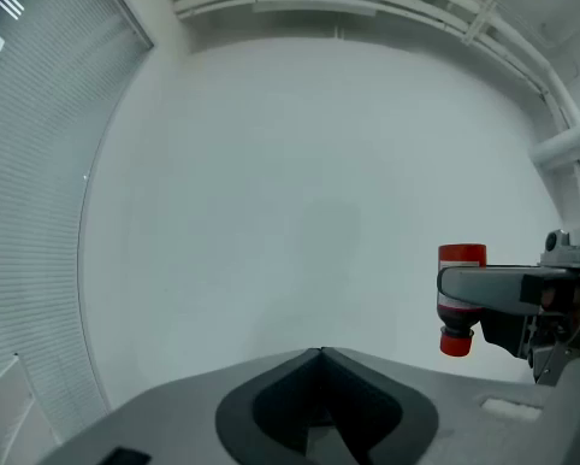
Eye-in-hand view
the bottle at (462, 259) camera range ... 10.4 centimetres
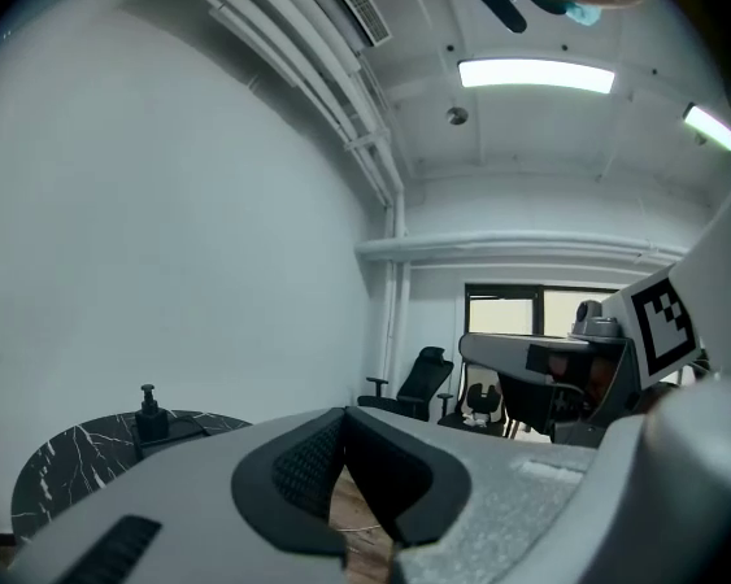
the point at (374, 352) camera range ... 221.6 centimetres
